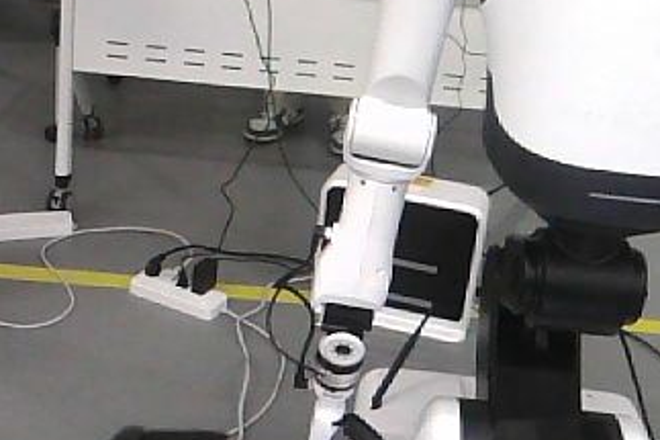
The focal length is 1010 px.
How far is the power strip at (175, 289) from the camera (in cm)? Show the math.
Physical size: about 21.7 cm
Edge pixels: (136, 275), (224, 307)
Size in the image = sqrt((224 - 136)^2 + (307 - 275)^2) = 94 px
Distance from the camera = focal length * physical size / size in the image = 1010 * 21.7 / 94 = 233.2 cm
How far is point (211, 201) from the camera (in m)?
2.689
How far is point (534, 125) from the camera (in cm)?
98.6
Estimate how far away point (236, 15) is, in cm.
247.7
